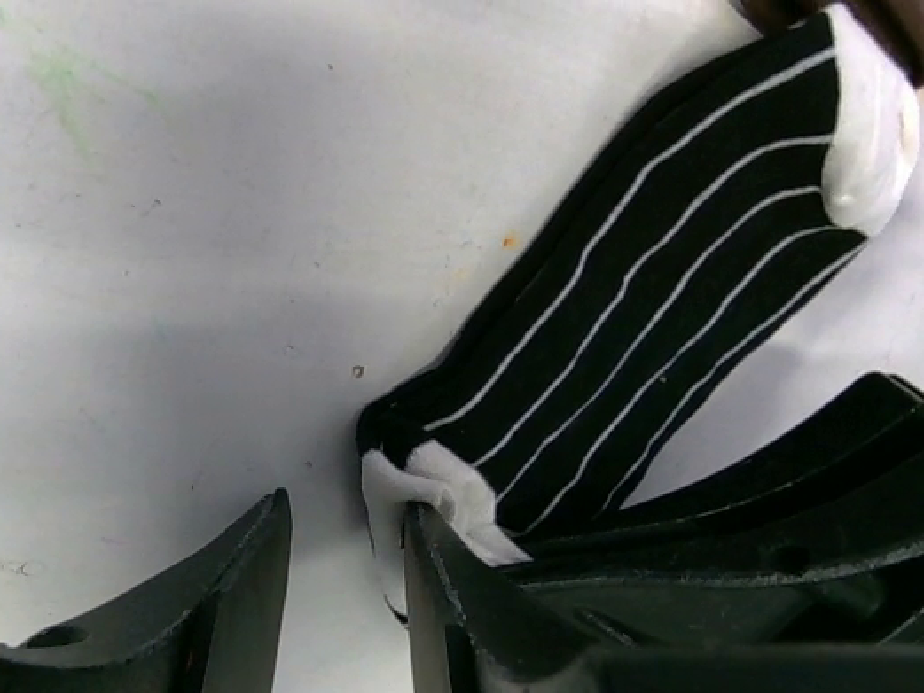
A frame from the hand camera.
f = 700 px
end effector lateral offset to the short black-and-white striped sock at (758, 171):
0.094 metres to the right
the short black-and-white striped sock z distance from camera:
0.158 metres
